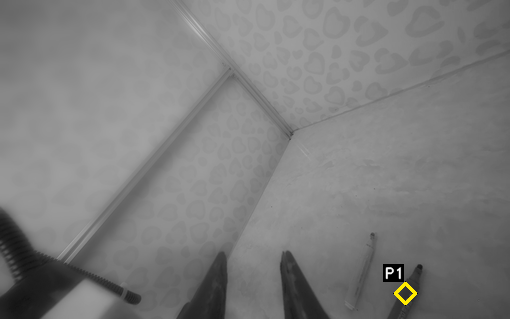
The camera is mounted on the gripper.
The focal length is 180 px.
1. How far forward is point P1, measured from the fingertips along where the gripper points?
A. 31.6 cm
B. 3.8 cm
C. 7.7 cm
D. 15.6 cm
C.
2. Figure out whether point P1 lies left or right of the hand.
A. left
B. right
B.
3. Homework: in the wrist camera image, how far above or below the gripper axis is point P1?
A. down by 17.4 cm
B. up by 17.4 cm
A.
